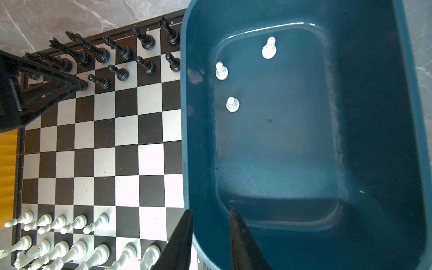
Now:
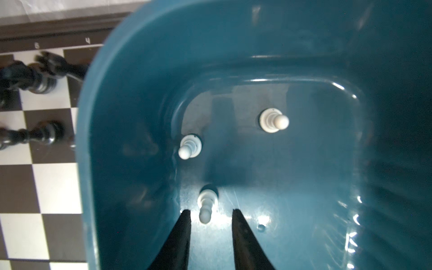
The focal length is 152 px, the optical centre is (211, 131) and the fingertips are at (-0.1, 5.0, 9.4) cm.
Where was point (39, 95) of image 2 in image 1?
[147, 50]
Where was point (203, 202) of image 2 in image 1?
[229, 105]
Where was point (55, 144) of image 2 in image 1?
[151, 73]
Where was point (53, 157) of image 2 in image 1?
[149, 81]
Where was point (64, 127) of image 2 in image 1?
[156, 65]
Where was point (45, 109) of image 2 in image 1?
[149, 57]
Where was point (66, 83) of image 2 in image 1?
[160, 43]
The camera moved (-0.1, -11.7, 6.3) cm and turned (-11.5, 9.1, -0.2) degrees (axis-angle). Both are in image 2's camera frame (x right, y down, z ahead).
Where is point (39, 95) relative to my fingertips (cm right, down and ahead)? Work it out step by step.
Match in image 1: (147, 50)
Lens distortion: small, but non-square pixels can throw off triangulation
Depth: about 10.2 cm
Right of the camera = (x - centre x) * depth / focal length = (39 - 211) * 10.2 / 152 = -11.5 cm
Down from the camera = (y - centre y) * depth / focal length = (95 - 131) * 10.2 / 152 = -2.4 cm
From the fingertips = (right, down, depth) - fingertips = (-11.5, -2.4, 10.2) - (-0.1, 5.0, 9.4) = (-11.4, -7.4, 0.8) cm
Between the fingers? no
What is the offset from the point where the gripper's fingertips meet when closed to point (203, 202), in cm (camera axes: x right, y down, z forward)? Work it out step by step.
Match in image 1: (229, 105)
Lens distortion: small
With the camera's turn undone = (229, 105) rotated by (11.5, -9.1, 0.2) degrees = (205, 72)
Parallax in y = 72 - 202 = -130 px
Pixels from centre = 72 - 131 = -59 px
Depth = (focal length * move down - pixels from centre * move ahead) / parallax = (152 * (-11.7) - (-59) * 6.3) / (-130) = (-1778.4 - (-371.7)) / (-130) = -1406.7 / (-130) = 10.8 cm
Right of the camera: about -0.6 cm
Down from the camera: about 4.8 cm
From the fingertips = (right, down, depth) - fingertips = (-0.6, 4.8, 10.8) - (-0.1, 5.0, 9.4) = (-0.5, -0.2, 1.4) cm
Between the fingers? maybe
